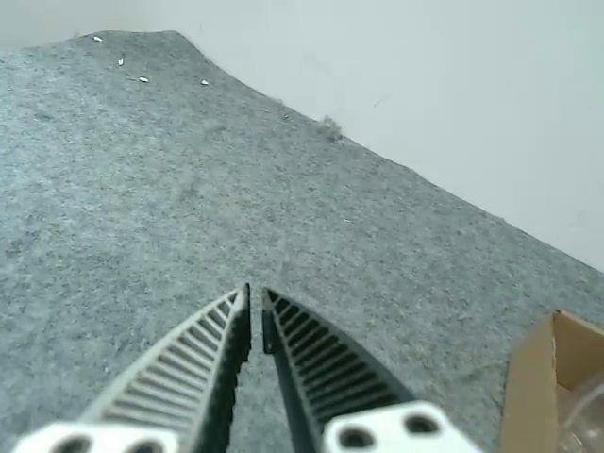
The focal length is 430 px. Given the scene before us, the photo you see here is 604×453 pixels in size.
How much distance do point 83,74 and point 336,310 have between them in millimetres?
280

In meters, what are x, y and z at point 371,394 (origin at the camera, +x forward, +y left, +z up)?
(0.086, -0.014, -0.033)

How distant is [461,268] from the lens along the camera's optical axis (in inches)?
12.26

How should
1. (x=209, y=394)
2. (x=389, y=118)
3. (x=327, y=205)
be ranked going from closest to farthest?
1. (x=209, y=394)
2. (x=327, y=205)
3. (x=389, y=118)

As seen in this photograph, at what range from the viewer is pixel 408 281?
284 mm

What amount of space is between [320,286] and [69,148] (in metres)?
0.190

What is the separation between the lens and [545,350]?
241mm

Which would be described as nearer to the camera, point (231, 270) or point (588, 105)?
point (231, 270)

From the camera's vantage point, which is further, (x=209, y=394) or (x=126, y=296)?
(x=126, y=296)

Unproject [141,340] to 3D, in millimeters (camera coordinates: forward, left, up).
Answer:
(208, 77, -54)

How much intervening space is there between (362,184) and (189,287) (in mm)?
169

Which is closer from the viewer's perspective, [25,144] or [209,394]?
[209,394]

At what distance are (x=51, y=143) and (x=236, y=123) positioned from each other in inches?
5.39

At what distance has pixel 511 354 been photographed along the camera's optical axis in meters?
0.282

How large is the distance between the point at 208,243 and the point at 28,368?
110 millimetres

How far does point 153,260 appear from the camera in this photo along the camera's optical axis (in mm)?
241

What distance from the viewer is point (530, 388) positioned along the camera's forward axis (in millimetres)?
234

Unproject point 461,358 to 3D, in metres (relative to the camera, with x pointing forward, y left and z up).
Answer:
(0.260, -0.098, -0.079)

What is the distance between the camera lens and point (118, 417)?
0.262 ft

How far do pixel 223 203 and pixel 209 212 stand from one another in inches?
0.55

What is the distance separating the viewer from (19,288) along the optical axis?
0.209 meters

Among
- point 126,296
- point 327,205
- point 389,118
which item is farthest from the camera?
point 389,118

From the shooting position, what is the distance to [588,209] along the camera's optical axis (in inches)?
16.40
